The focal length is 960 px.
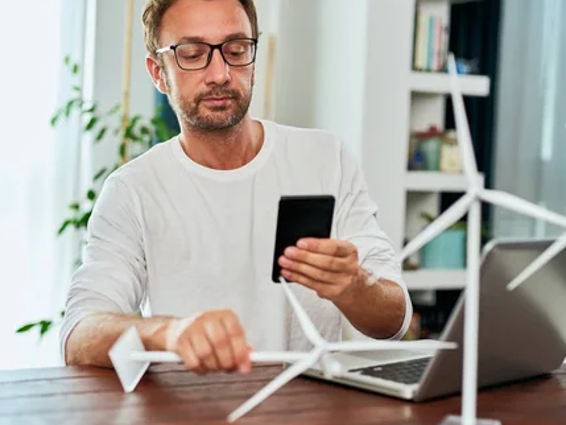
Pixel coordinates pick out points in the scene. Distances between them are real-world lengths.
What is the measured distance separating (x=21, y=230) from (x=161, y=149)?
1800 mm

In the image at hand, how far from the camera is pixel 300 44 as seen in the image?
14.2 feet

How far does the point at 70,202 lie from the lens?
155 inches

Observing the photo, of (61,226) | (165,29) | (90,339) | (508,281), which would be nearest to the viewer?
(508,281)

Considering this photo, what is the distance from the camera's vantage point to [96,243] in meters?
2.06

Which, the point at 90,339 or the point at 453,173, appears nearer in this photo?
the point at 90,339

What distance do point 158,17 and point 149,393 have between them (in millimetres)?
1171

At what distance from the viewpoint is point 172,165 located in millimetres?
2220

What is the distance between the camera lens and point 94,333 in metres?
1.65

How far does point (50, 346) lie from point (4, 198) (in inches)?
25.7

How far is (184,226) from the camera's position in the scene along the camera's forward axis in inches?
85.4

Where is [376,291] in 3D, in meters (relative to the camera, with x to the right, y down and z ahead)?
(0.19, 0.16, 1.91)

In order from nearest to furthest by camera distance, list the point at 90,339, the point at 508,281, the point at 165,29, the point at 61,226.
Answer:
1. the point at 508,281
2. the point at 90,339
3. the point at 165,29
4. the point at 61,226

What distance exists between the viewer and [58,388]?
4.55 ft

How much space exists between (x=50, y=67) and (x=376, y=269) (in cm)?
223

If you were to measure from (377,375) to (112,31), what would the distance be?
2863mm

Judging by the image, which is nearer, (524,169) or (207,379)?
(207,379)

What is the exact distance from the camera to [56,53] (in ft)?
12.7

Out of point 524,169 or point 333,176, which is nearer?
point 333,176

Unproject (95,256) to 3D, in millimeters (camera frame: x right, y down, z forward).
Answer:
(-397, 94, 2026)

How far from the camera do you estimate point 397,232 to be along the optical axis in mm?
4004

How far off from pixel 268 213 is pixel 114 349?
3.30 ft

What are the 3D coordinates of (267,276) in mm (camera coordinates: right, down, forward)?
(-36, 146, 2185)
